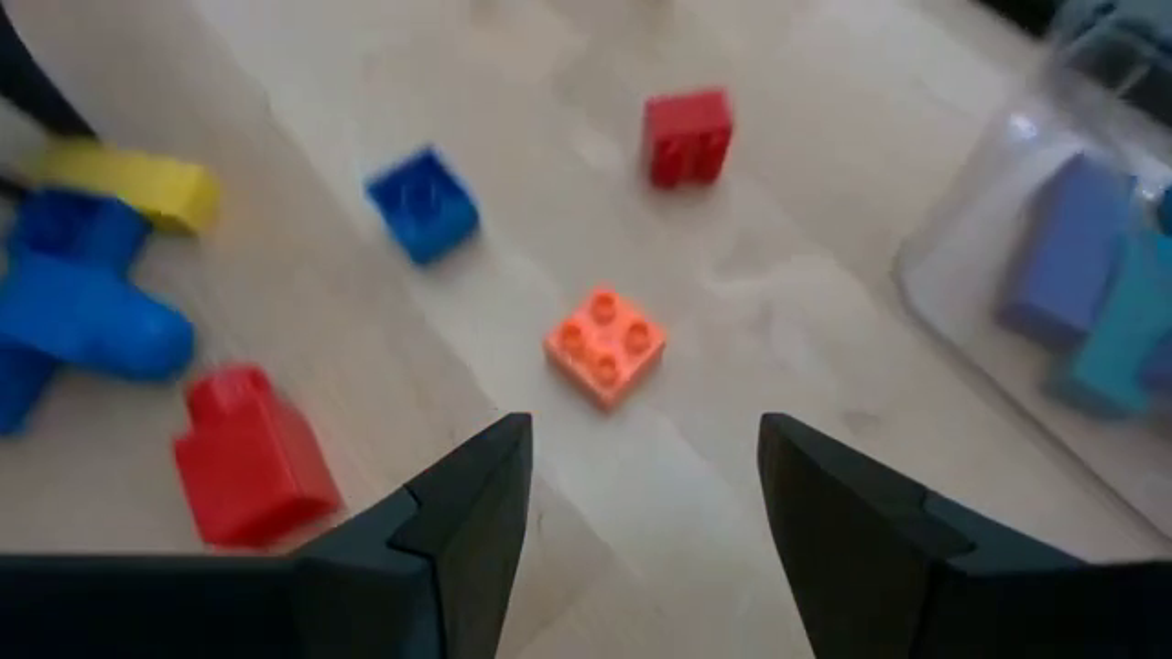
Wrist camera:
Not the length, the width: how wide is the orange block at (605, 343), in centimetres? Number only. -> 3.4
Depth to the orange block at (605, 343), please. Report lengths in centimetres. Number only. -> 20.6
